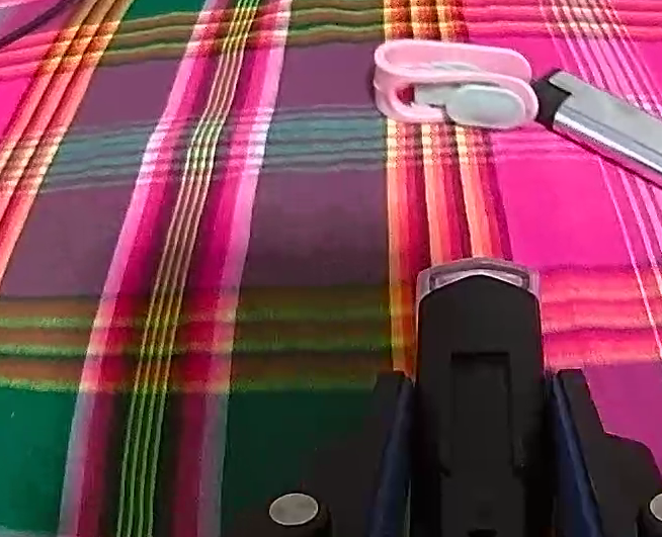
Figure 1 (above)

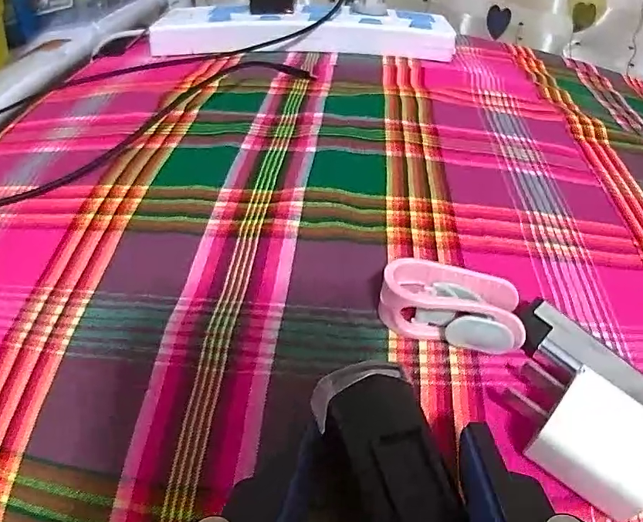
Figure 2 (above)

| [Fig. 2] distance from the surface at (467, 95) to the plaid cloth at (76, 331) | 28.0 cm. |
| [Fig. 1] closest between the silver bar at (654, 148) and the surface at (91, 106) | The silver bar at (654, 148). |
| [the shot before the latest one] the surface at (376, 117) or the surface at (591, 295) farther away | The surface at (376, 117). |
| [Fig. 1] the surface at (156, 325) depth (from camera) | 15.0 cm. |
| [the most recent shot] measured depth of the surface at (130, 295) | 16.7 cm. |
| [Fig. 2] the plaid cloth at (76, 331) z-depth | 15.4 cm. |
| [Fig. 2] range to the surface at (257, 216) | 20.0 cm. |
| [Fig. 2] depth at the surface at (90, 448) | 12.3 cm. |
